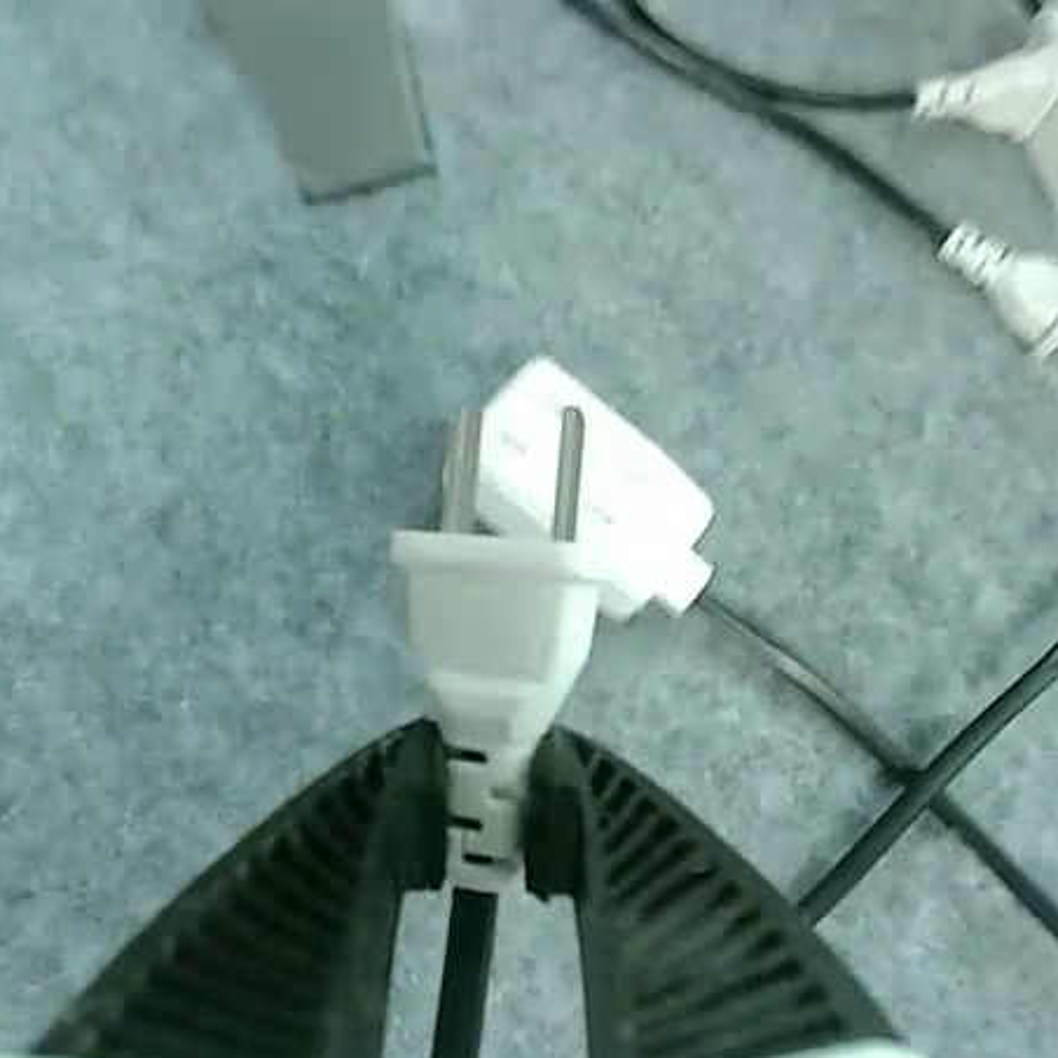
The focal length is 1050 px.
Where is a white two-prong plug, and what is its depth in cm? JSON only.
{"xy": [502, 607], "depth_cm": 10.9}
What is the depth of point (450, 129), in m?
0.252
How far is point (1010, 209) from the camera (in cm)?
28.5
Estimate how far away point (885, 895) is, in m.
0.206
